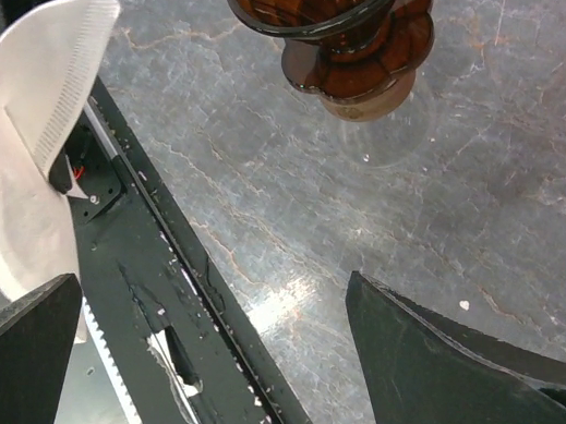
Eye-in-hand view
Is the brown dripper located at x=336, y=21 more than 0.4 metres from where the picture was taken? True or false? false
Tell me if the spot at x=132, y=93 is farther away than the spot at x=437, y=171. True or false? true
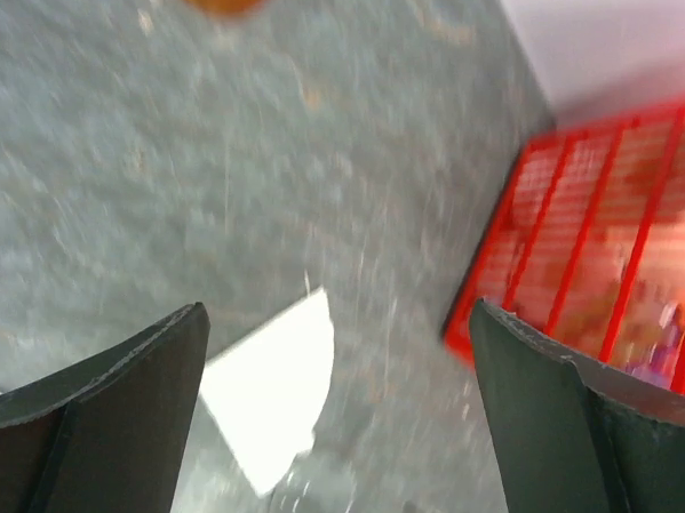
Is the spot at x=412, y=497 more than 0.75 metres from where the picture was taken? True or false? false
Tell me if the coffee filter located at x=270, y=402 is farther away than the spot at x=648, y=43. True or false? false
